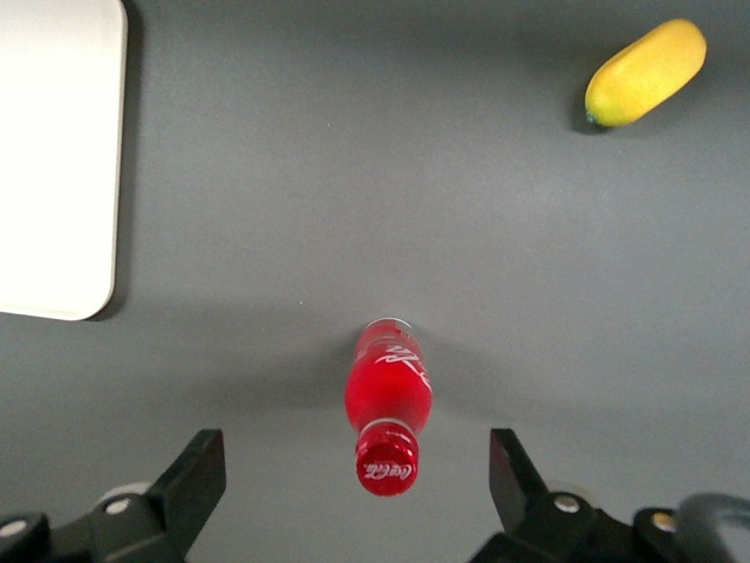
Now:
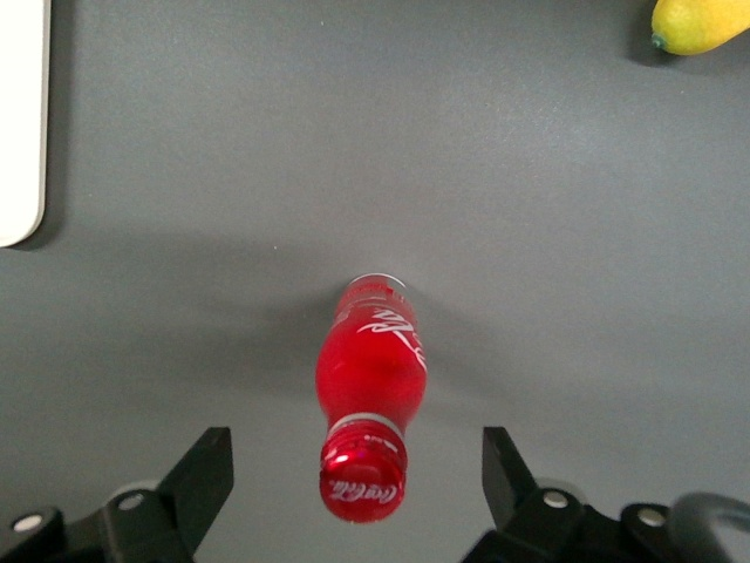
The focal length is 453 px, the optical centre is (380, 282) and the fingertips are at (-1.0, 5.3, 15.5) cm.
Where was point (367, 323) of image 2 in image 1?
[381, 355]
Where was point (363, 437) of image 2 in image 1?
[385, 432]
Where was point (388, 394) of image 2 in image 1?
[402, 405]
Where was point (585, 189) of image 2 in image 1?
[552, 235]
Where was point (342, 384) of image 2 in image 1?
[366, 400]
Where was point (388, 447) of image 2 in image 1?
[403, 439]
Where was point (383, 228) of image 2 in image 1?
[389, 280]
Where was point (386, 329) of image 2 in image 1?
[396, 359]
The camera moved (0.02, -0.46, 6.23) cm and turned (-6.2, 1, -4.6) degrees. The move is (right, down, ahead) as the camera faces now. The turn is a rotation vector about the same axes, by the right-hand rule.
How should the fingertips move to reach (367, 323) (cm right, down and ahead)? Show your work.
Same point in image 1: (381, 355)
Lens distortion: small
Corrected for the turn = (381, 355) rotated by (6.2, -1, 4.6) degrees = (369, 305)
Disparity in y = 305 - 323 = -18 px
Pixels from centre = 305 - 282 = 23 px
Depth = (focal length * move down - pixels from centre * move ahead) / disparity = (453 * (-0.46) - 23 * 6.23) / (-18) = (-208.38 - 143.29) / (-18) = -351.67 / (-18) = 19.5 cm
Right of the camera = (x - centre x) * depth / focal length = (367 - 380) * 19.5 / 453 = -0.6 cm
Down from the camera = (y - centre y) * depth / focal length = (323 - 282) * 19.5 / 453 = 1.8 cm
From the fingertips = (right, down, depth) - fingertips = (-0.6, 1.8, 19.5) - (-1.0, 5.3, 15.5) = (0.4, -3.5, 4.0) cm
If I closed now, would that point be between the fingertips? no
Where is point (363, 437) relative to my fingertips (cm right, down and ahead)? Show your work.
Same point in image 1: (385, 432)
Lens distortion: small
Corrected for the turn = (385, 432) rotated by (6.2, -1, 4.6) degrees = (367, 379)
Disparity in y = 379 - 437 = -58 px
Pixels from centre = 379 - 282 = 97 px
Depth = (focal length * move down - pixels from centre * move ahead) / disparity = (453 * (-0.46) - 97 * 6.23) / (-58) = (-208.38 - 604.31) / (-58) = -812.69 / (-58) = 14.0 cm
Right of the camera = (x - centre x) * depth / focal length = (363 - 380) * 14.0 / 453 = -0.5 cm
Down from the camera = (y - centre y) * depth / focal length = (437 - 282) * 14.0 / 453 = 4.8 cm
From the fingertips = (right, down, depth) - fingertips = (-0.5, 4.8, 14.0) - (-1.0, 5.3, 15.5) = (0.5, -0.5, -1.5) cm
If I closed now, would that point be between the fingertips? yes
